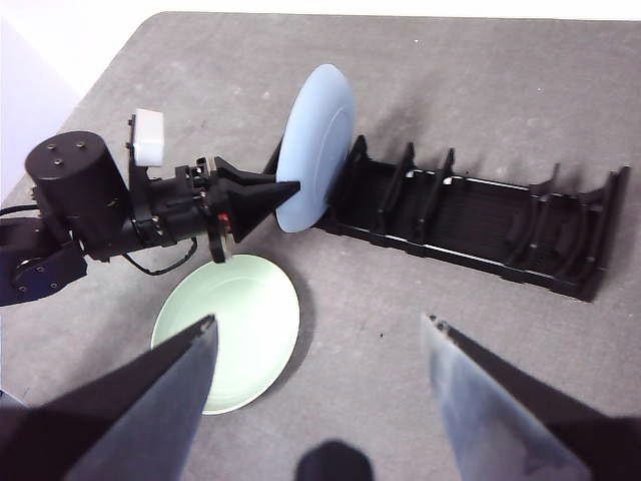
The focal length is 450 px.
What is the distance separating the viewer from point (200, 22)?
942mm

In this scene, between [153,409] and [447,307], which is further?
[447,307]

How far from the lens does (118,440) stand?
0.077 meters

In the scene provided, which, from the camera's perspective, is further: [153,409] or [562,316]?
[562,316]

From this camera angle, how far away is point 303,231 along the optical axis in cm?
62.4

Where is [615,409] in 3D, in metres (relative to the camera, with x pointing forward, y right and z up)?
(0.423, 0.268, -0.159)

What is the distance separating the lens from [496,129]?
2.000ft

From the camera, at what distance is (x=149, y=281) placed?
0.660 m

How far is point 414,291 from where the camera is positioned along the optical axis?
0.536 m

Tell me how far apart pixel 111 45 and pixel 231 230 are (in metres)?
1.035

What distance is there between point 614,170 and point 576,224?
10.8 cm

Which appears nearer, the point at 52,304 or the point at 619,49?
the point at 619,49

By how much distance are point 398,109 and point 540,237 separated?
0.291 m

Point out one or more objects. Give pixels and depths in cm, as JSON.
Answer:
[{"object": "blue plate", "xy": [315, 140], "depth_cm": 47.2}, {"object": "rack", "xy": [471, 225], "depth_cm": 54.5}, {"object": "green plate", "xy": [235, 331], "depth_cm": 57.6}]

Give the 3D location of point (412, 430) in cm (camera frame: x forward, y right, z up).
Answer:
(46.5, 8.6, -19.6)

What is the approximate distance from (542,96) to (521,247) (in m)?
0.239

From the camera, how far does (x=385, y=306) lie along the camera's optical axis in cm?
53.8

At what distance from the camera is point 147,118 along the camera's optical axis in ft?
1.390
